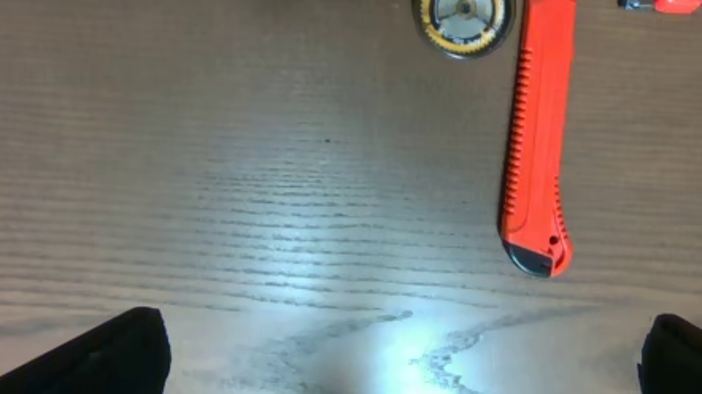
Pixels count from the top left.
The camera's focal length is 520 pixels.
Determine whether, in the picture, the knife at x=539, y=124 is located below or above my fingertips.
above
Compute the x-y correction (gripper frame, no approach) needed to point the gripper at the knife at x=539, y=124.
right by 68 mm and down by 27 mm
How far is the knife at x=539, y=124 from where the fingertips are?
183 mm
